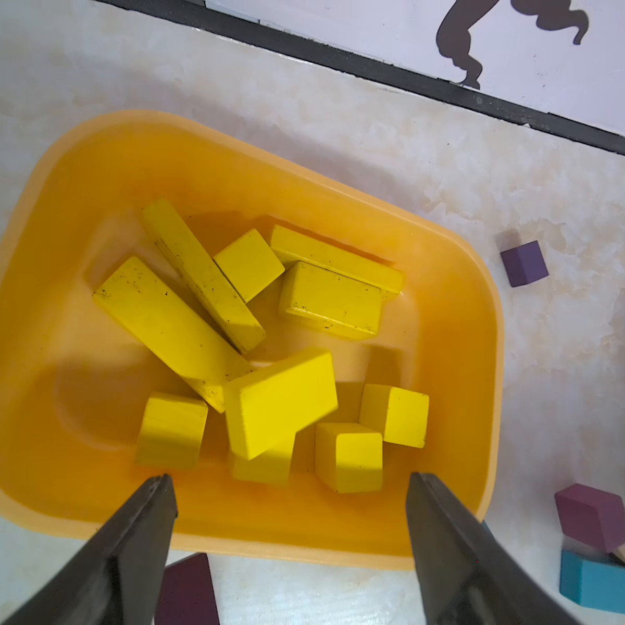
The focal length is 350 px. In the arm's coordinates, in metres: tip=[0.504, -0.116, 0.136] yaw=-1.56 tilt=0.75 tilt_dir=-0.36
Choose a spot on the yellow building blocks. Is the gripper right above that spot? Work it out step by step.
Yellow building blocks: at (278, 405)
Spot straight below the gripper: (243, 454)
Gap right in the picture ≈ 0.017 m
Gap up in the picture ≈ 0.019 m
Picture right, in the arm's axes = (cos(yaw), sin(yaw)) = (cos(-1.56), sin(-1.56)) = (0.011, -1.000)
Picture up, in the arm's axes = (-sin(yaw), cos(yaw)) = (1.000, 0.011)
Move = gap right × picture right + gap up × picture up = 0.017 × (0.011, -1.000) + 0.019 × (1.000, 0.011) = (0.019, -0.017) m
Target = tip + move = (0.504, -0.116) + (0.019, -0.017) = (0.523, -0.133) m
Distance to move = √(0.019² + (-0.017)²) = 0.025 m
Lined up (within 0.02 m)? 0.025 ≥ 0.02, so no
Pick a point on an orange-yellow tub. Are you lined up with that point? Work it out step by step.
Orange-yellow tub: at (11, 336)
Spot straight below the gripper: (243, 454)
Gap right in the picture ≈ -0.093 m
Gap up in the picture ≈ 0.046 m
Picture right, in the arm's axes = (cos(yaw), sin(yaw)) = (cos(-1.56), sin(-1.56)) = (0.011, -1.000)
Picture up, in the arm's axes = (-sin(yaw), cos(yaw)) = (1.000, 0.011)
Move = gap right × picture right + gap up × picture up = -0.093 × (0.011, -1.000) + 0.046 × (1.000, 0.011) = (0.045, 0.094) m
Target = tip + move = (0.504, -0.116) + (0.045, 0.094) = (0.549, -0.022) m
Distance to move = √(0.045² + 0.094²) = 0.104 m
Lined up (within 0.02 m)? 0.104 ≥ 0.02, so no
